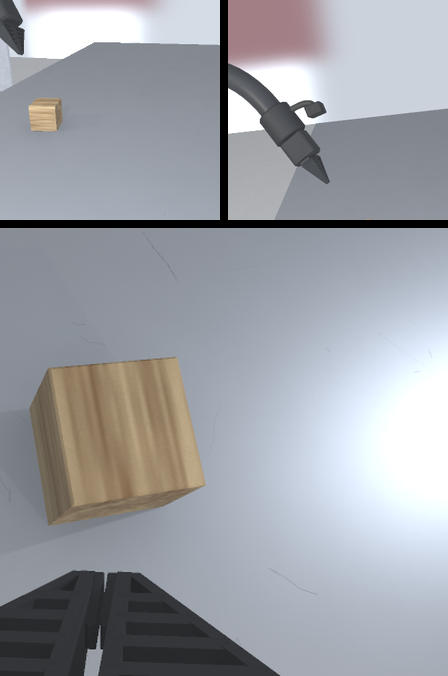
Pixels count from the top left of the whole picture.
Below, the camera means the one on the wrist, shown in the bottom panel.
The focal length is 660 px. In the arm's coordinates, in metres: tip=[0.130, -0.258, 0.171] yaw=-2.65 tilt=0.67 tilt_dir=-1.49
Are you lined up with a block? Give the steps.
Block: at (114, 438)
Going straight down, the gripper lands at: (21, 602)
Offset right in the picture ≈ 0.023 m
Offset up in the picture ≈ 0.057 m
Picture right, in the arm's axes = (cos(yaw), sin(yaw)) = (cos(-2.65), sin(-2.65)) = (-0.882, -0.472)
Picture up, in the arm's axes = (-sin(yaw), cos(yaw)) = (0.472, -0.882)
Move = offset right · picture right + offset up · picture up = 0.023 · (-0.882, -0.472) + 0.057 · (0.472, -0.882) = (0.007, -0.061) m
New position = tip + move = (0.130, -0.258) + (0.007, -0.061) = (0.137, -0.319) m
Distance to move = √(0.007² + (-0.061)²) = 0.061 m
Lined up (within 0.02 m)? 0.061 ≥ 0.02, so no
